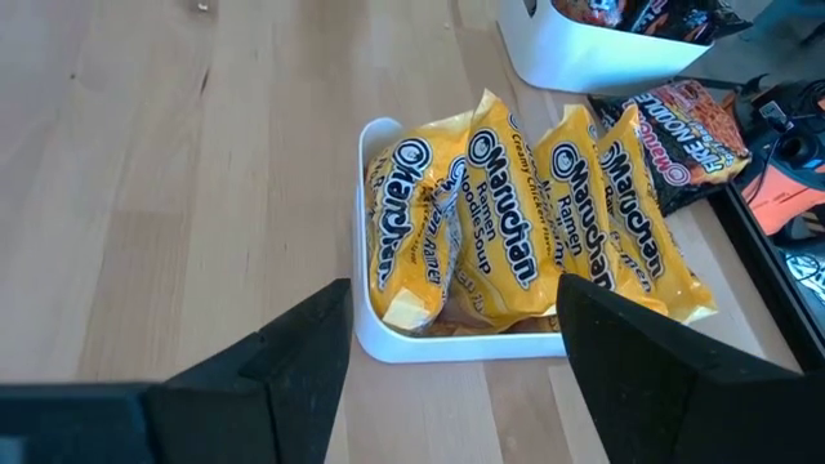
Is the yellow packets @ (517,232) leftwards compared to the claw?
Answer:
No
Give the depth of the yellow packets @ (517,232) relative to the camera. I need it in m. Answer in a sentence.
Answer:
In this image, the depth of the yellow packets @ (517,232) is roughly 0.221 metres.
